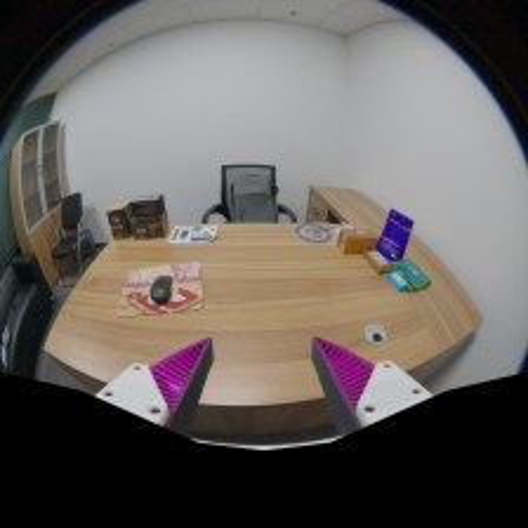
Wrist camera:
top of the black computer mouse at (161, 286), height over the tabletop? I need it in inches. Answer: Approx. 1.2 in
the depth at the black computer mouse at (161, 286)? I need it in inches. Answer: Approx. 20.0 in
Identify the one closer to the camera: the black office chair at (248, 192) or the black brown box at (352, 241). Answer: The black brown box
